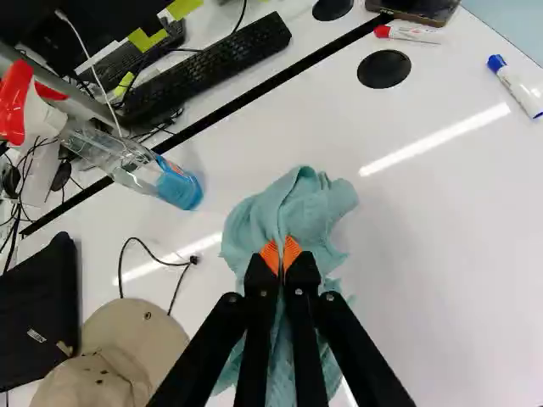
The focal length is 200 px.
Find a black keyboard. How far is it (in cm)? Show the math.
Position in the image: (265, 37)
Opposite edges: (124, 117), (285, 25)
Size in the image = sqrt((285 - 124)^2 + (117 - 25)^2) = 185 px
Real size ≈ 42.5 cm
Distance from the camera = focal length * real size / size in the image = 200 * 42.5 / 185 = 45.9 cm
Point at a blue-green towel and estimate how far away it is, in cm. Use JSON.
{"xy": [277, 216], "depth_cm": 15.2}
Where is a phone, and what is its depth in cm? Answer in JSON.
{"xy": [434, 13], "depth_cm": 35.2}
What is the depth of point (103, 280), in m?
0.417
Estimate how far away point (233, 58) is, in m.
0.441
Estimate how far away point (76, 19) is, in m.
0.339
